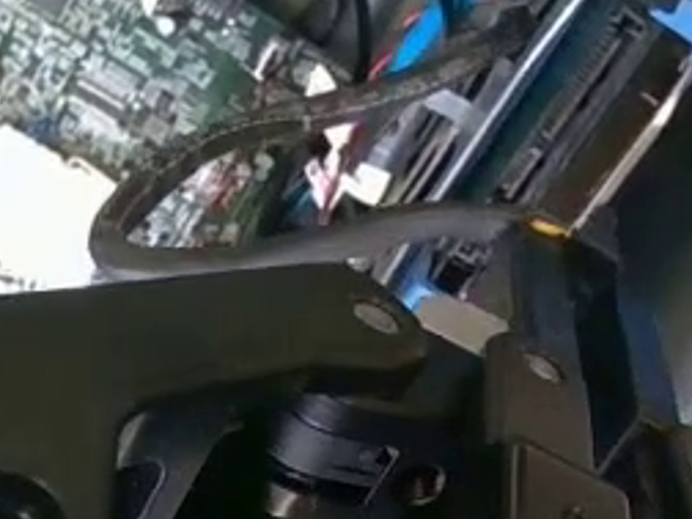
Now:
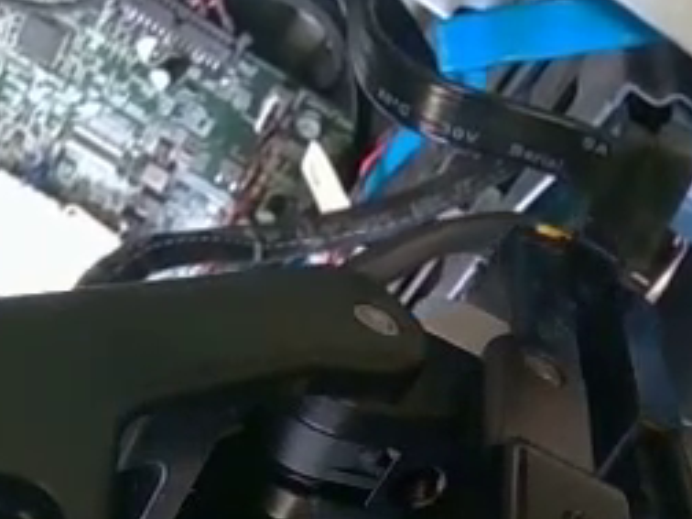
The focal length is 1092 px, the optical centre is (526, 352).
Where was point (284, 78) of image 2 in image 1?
[281, 28]
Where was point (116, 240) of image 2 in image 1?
[117, 186]
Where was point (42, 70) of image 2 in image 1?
[49, 24]
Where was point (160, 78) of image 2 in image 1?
[165, 26]
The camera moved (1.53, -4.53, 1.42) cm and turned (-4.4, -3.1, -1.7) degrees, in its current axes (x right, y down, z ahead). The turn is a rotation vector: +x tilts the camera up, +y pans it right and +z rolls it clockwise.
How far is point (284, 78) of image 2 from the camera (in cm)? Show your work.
Match in image 1: (281, 28)
Lens distortion: small
Corrected for the turn = (281, 28) rotated by (4.4, 3.1, 1.7) degrees = (348, -68)
Disparity in y = -68 − 78 = -146 px
Pixels from centre = -68 − 352 = -420 px
Depth = (focal length × move down − pixels from centre × move ahead) / disparity = (1092 × (-4.53) − (-420) × 1.42) / (-146) = (-4946.76 − (-596.4)) / (-146) = -4350.36 / (-146) = 29.8 cm
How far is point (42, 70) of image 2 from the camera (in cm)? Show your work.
Match in image 1: (49, 24)
Lens distortion: small
Corrected for the turn = (49, 24) rotated by (4.4, 3.1, 1.7) degrees = (117, -75)
Disparity in y = -75 − 70 = -145 px
Pixels from centre = -75 − 352 = -427 px
Depth = (focal length × move down − pixels from centre × move ahead) / disparity = (1092 × (-4.53) − (-427) × 1.42) / (-145) = (-4946.76 − (-606.34)) / (-145) = -4340.42 / (-145) = 29.9 cm
